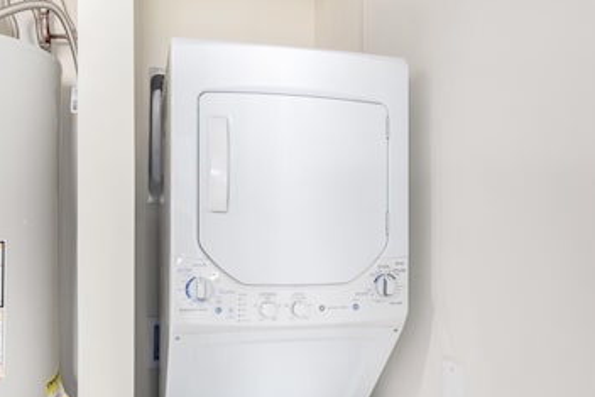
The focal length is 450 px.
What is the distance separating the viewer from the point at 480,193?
1304 millimetres

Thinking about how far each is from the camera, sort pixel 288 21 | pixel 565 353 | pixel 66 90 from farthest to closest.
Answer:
pixel 288 21 → pixel 66 90 → pixel 565 353

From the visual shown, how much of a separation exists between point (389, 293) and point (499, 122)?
1.76 feet

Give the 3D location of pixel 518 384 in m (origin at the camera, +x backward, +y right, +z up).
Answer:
(-1.13, 0.53, -0.46)

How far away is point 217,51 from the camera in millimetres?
1255

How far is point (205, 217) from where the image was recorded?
1.20m

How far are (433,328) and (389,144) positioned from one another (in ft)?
1.90

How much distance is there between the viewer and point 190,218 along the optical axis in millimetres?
1191

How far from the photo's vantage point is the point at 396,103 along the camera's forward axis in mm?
1442

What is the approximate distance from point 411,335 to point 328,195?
574 mm

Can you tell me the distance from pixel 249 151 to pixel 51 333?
0.77 meters

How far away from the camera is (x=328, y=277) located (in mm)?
1308

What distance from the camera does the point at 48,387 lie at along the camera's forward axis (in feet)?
3.79

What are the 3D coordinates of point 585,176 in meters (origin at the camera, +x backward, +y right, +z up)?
(-1.04, 0.59, 0.04)

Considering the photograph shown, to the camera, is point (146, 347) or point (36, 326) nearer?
point (36, 326)

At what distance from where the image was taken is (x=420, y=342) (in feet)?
4.83

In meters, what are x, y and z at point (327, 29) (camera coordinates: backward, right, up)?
(-2.23, 0.11, 0.76)

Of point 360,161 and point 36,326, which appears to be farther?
point 360,161

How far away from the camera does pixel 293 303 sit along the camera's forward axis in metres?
1.26

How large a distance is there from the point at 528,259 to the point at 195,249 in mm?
820

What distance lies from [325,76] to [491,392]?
3.16 ft

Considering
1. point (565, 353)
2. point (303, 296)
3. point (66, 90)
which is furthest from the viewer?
point (66, 90)

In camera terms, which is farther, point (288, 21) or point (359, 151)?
point (288, 21)
